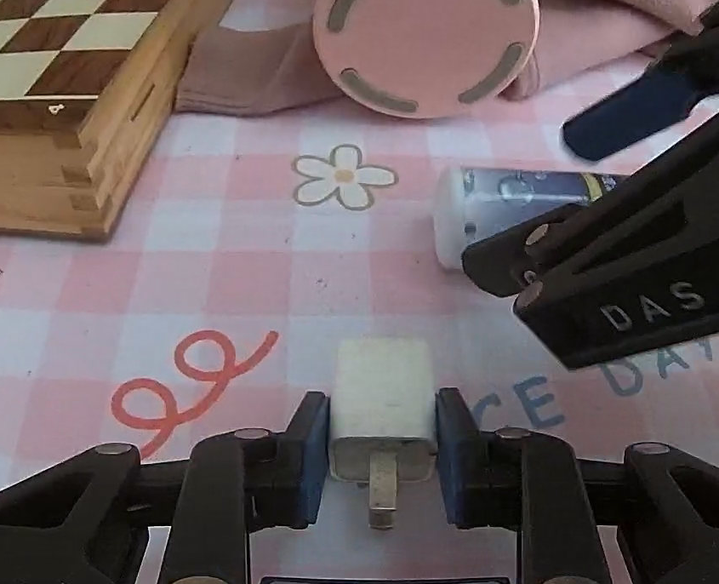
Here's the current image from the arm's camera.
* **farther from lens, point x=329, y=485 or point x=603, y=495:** point x=329, y=485
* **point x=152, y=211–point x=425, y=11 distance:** 121 millimetres
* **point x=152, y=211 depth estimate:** 218 millimetres
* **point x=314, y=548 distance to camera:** 148 millimetres
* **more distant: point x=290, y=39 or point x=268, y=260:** point x=290, y=39
